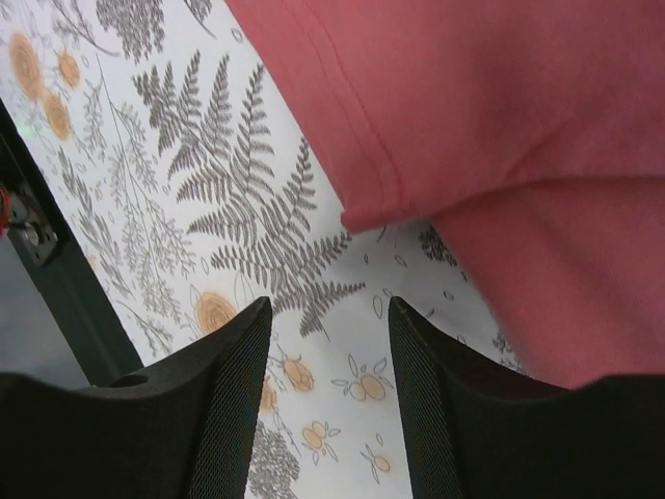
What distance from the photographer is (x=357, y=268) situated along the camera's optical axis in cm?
16.5

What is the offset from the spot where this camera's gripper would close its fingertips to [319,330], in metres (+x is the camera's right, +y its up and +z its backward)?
(-0.005, -0.016, -0.039)

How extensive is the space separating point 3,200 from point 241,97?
282mm

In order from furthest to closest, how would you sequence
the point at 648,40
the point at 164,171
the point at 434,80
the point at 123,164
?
the point at 123,164, the point at 164,171, the point at 434,80, the point at 648,40

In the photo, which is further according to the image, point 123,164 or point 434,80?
point 123,164

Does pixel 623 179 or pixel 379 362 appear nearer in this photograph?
pixel 623 179

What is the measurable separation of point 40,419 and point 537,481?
0.176 ft

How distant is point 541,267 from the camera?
11.4cm

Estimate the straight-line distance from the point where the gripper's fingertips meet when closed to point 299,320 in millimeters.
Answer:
49

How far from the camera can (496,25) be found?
99 mm

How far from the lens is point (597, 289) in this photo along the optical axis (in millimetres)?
108

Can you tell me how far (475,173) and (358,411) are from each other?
0.13 metres

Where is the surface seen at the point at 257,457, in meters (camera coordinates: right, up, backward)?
(-0.048, -0.128, -0.256)

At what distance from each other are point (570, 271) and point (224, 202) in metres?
0.15

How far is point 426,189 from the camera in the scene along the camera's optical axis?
0.12 metres

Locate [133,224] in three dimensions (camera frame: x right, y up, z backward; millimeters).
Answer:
(-123, 19, -250)

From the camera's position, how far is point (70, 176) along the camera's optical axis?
0.909ft

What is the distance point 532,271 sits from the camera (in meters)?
0.12

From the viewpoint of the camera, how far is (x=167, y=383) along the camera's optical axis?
7.3 cm

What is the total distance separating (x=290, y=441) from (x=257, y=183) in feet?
0.48

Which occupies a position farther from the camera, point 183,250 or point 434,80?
point 183,250

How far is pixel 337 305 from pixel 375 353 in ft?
0.09

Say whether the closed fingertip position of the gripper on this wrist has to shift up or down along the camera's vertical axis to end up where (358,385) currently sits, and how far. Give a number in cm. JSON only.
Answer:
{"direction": "down", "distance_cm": 4.0}

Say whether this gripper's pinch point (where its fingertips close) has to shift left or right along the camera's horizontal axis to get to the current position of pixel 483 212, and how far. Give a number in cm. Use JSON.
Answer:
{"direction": "right", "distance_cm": 4.4}

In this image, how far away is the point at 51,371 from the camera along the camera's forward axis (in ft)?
1.46

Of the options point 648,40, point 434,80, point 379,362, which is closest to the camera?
point 648,40

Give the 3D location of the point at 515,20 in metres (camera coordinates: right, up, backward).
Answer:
(0.044, 0.056, -0.097)
